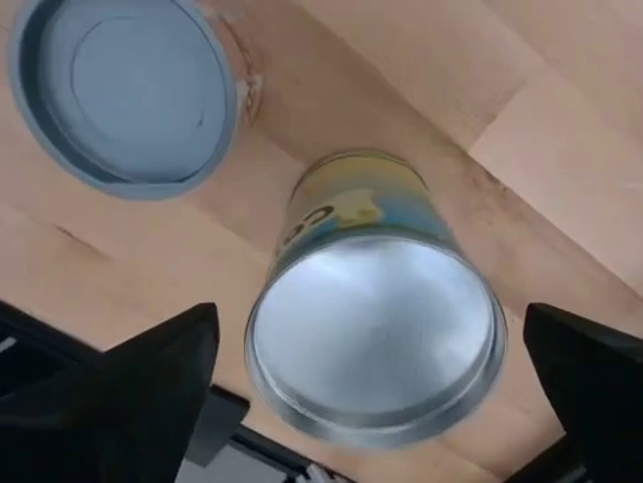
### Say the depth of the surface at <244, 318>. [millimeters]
222 mm

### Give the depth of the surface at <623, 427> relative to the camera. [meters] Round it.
0.07 m

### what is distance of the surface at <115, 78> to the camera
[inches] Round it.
5 in

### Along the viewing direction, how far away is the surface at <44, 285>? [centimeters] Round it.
22 cm

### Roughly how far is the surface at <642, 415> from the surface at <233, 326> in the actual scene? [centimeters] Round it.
18 cm

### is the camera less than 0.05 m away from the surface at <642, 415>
Nope

